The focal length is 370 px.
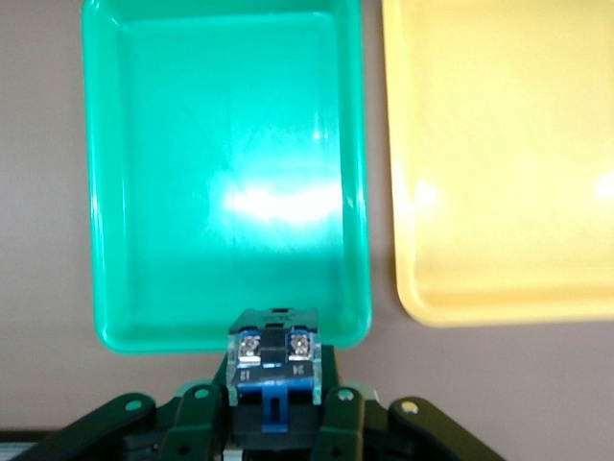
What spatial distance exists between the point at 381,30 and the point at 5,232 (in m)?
0.416

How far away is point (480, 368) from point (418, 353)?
2.42 inches

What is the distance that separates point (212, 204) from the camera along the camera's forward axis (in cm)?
35.9

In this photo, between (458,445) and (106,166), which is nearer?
(458,445)

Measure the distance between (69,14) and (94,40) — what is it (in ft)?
0.192

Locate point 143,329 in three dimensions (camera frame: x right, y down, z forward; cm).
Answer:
(-15.7, 9.2, 34.9)

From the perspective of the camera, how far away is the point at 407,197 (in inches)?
13.24

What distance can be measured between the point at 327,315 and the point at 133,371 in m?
0.198

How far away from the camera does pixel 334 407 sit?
0.110 meters

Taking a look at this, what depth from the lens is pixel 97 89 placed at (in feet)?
1.101

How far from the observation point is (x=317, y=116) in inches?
14.07

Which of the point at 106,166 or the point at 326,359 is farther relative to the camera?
the point at 106,166

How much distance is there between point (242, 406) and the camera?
0.114 metres

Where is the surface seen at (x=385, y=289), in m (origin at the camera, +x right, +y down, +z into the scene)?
(0.073, 0.055, 0.357)

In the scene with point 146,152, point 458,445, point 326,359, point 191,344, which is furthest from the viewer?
point 146,152

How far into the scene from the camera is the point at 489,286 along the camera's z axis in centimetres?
35.5

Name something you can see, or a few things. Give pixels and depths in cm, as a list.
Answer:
- button [273,355]: 11.5 cm
- yellow tray [499,144]: 35.5 cm

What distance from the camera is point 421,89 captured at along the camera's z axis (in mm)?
355
